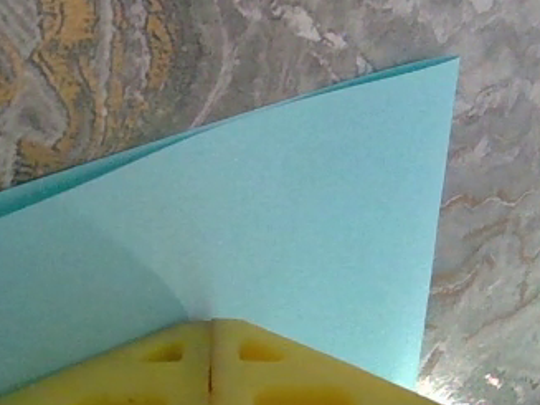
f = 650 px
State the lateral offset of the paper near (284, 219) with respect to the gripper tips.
Right: 1.2 centimetres
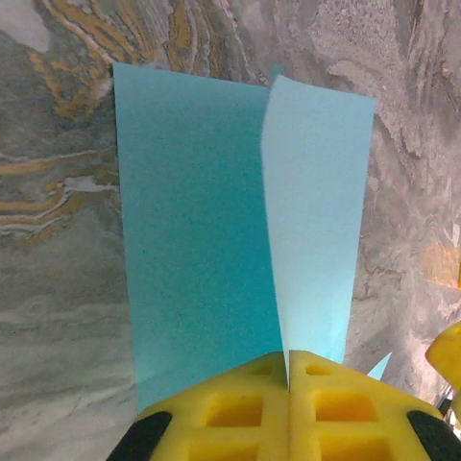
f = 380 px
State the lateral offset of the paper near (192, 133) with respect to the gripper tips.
Left: 2.5 centimetres
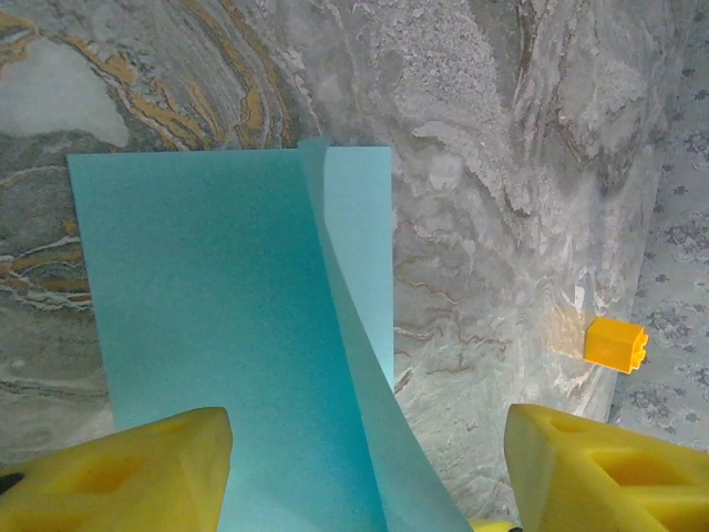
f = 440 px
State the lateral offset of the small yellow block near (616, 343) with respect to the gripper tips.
Right: 21.9 centimetres
